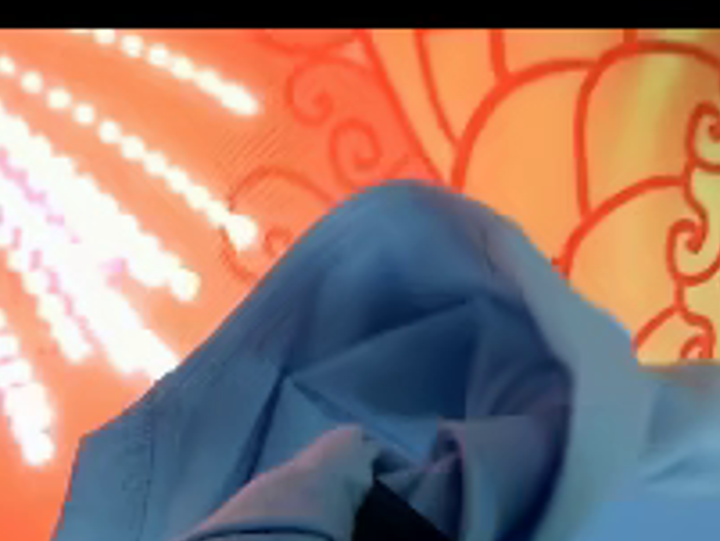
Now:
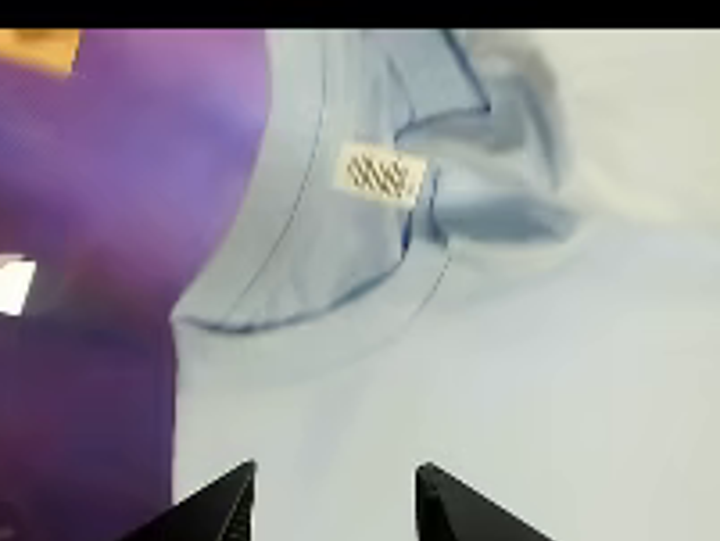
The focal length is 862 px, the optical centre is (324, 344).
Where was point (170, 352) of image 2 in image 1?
out of view
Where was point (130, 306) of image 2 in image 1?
out of view
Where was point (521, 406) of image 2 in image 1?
out of view
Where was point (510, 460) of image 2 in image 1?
out of view
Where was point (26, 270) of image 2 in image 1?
out of view
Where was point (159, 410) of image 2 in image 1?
out of view
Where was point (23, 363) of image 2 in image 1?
out of view
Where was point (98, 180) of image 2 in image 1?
out of view
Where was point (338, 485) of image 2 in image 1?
out of view
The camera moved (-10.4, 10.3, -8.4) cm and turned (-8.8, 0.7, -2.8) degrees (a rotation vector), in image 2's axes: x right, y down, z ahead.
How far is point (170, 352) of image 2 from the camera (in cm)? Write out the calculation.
Match in image 1: out of view, so can't triangulate
Estimated depth ≈ 33.9 cm
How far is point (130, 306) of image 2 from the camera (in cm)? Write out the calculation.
Match in image 1: out of view, so can't triangulate
Estimated depth ≈ 32.8 cm
